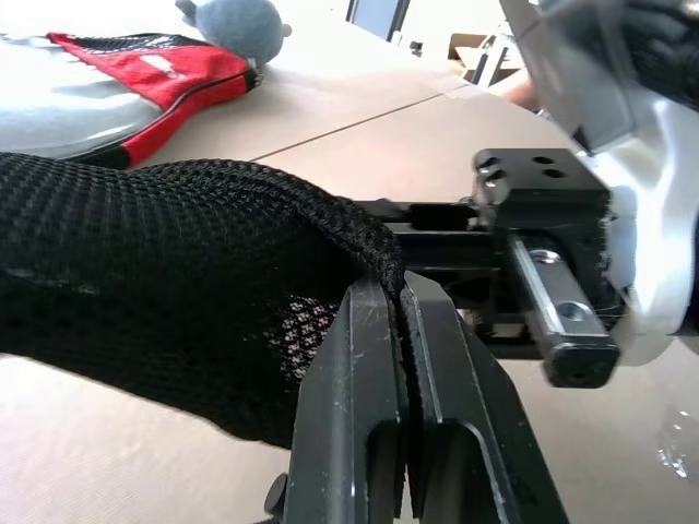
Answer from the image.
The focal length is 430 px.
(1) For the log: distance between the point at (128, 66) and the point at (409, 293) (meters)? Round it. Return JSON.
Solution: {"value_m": 0.32}
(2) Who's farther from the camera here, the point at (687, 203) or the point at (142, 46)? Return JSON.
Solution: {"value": "point at (142, 46)"}
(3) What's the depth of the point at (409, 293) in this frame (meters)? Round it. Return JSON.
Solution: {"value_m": 0.08}
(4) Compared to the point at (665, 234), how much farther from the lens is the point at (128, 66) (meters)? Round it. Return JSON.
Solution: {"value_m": 0.20}
